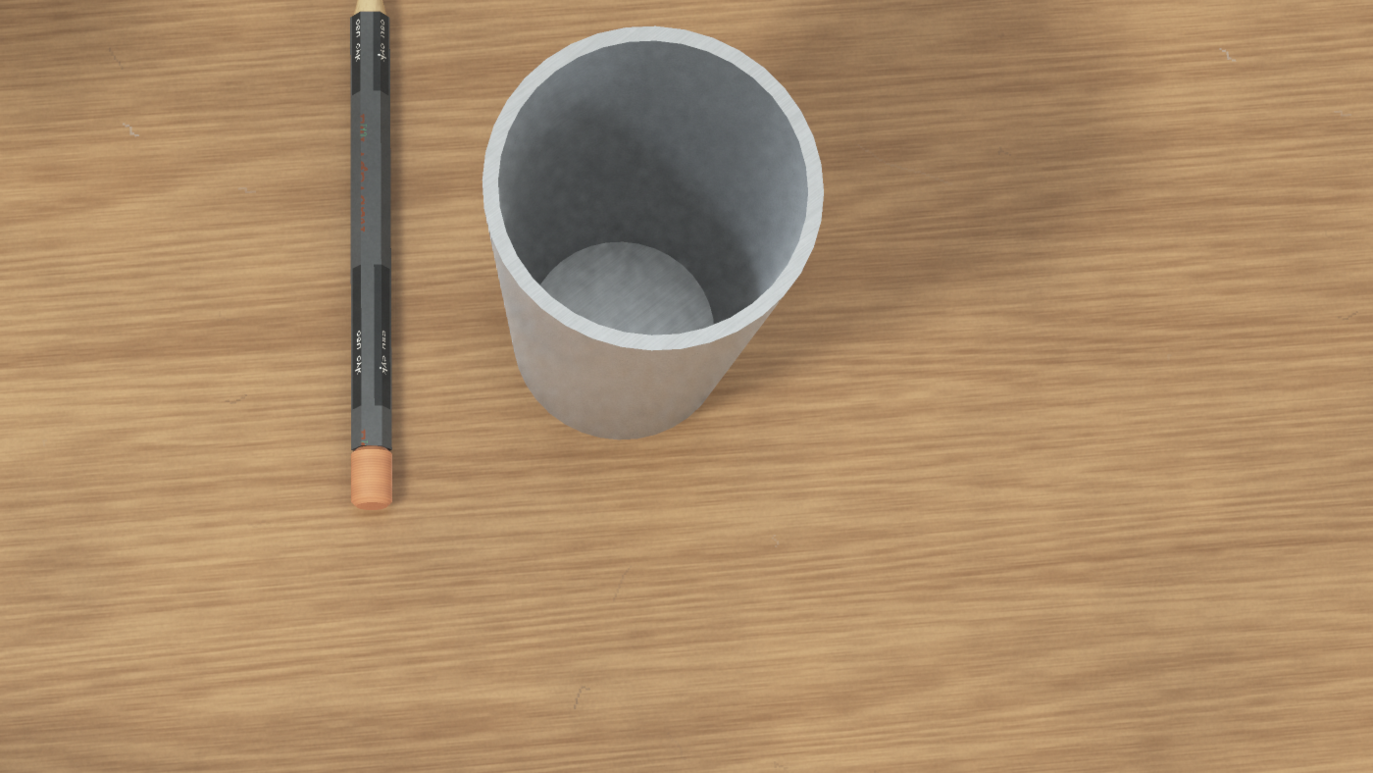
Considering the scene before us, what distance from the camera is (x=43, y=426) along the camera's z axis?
885mm

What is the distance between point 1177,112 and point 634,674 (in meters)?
0.174

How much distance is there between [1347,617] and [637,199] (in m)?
0.175

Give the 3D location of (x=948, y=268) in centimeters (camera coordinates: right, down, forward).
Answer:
(5.7, -2.5, 91.1)

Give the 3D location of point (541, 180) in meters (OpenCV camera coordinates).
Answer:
(-0.029, -0.042, 0.851)

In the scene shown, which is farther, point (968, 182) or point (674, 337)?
point (968, 182)

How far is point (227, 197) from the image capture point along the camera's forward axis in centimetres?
90.2

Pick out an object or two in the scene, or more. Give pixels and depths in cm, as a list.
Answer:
- cup (645, 222): 89.2 cm

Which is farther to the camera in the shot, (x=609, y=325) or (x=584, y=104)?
(x=609, y=325)

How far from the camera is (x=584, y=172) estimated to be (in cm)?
86.4

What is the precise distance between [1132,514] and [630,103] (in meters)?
0.147

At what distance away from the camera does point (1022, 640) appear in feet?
2.916

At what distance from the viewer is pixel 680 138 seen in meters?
0.852

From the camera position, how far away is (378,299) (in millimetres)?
890

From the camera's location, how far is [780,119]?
816mm

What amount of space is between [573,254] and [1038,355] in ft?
0.335

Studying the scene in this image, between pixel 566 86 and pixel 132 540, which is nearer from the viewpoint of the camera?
pixel 566 86

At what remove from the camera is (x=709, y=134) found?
0.845 m
